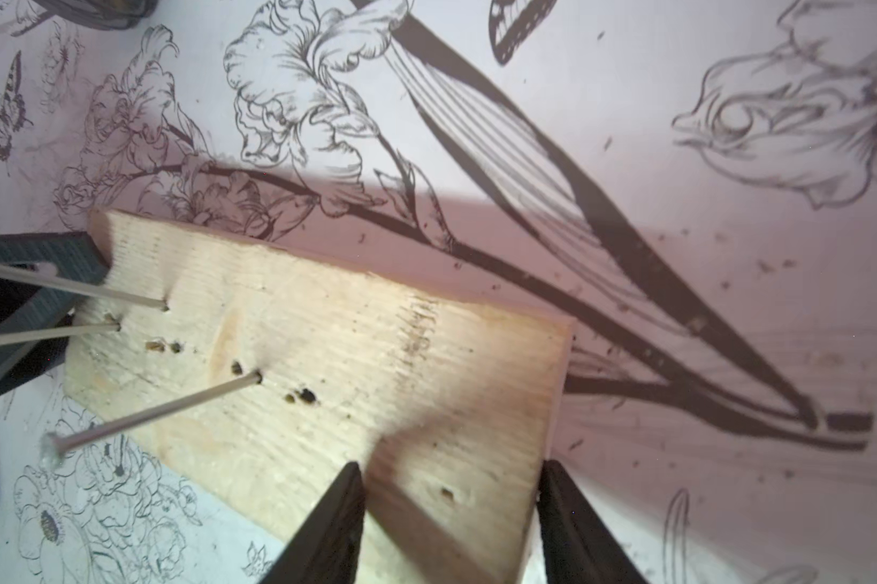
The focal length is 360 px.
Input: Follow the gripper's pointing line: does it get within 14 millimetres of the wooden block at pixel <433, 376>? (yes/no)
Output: no
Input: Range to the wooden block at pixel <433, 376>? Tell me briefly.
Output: Maybe 88 millimetres.
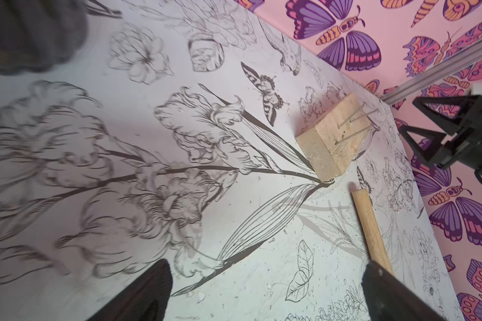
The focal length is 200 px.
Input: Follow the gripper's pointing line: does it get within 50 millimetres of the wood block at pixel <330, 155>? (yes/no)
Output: no
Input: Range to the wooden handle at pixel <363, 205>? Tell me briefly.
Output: Maybe 339 millimetres.
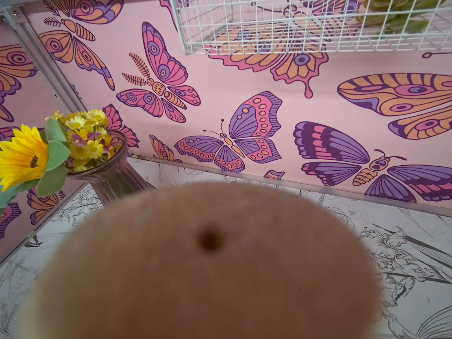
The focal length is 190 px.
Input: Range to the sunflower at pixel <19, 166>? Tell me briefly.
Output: Maybe 233 millimetres.
